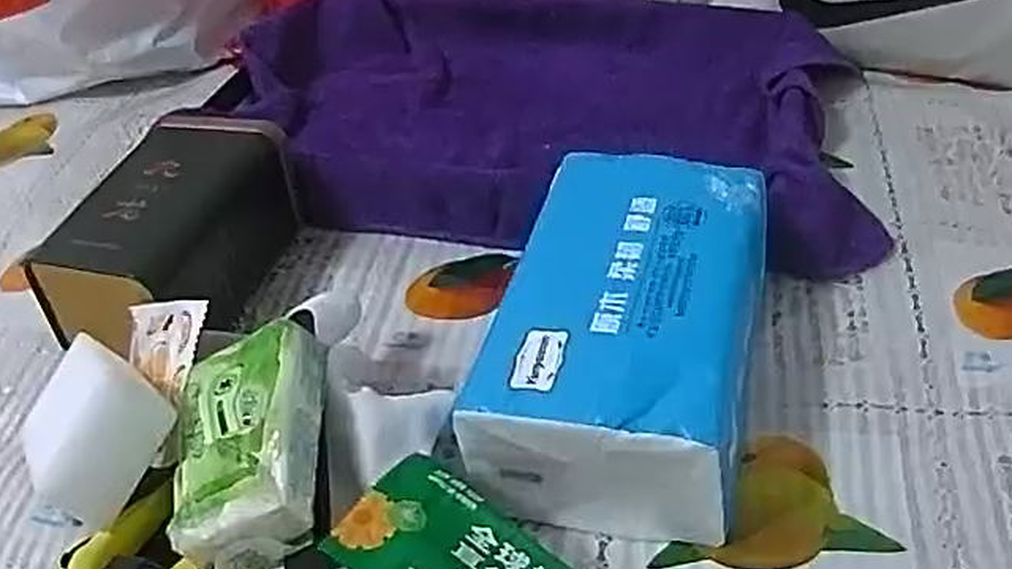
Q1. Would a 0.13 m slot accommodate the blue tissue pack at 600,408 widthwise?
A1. yep

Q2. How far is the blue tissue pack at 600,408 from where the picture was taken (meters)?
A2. 0.306

